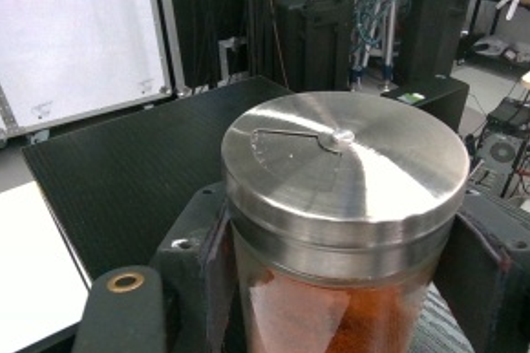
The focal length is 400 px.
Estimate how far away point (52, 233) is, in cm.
50.7
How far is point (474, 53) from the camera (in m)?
2.73
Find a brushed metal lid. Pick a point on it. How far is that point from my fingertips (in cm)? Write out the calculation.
Where the fingertips would meet: at (326, 211), depth ≈ 11.2 cm
Brushed metal lid: at (346, 163), depth ≈ 7.2 cm
Ahead = object depth - fingertip depth = 7.2 - 11.2 = -4.0 cm
Right of the fingertips ≈ 0.0 cm
Down from the fingertips ≈ -1.1 cm
Total distance = √(ahead² + right² + down²) = √((-4.0)² + 0.0² + (-1.1)²) = 4.1 cm
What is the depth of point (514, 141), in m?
1.39
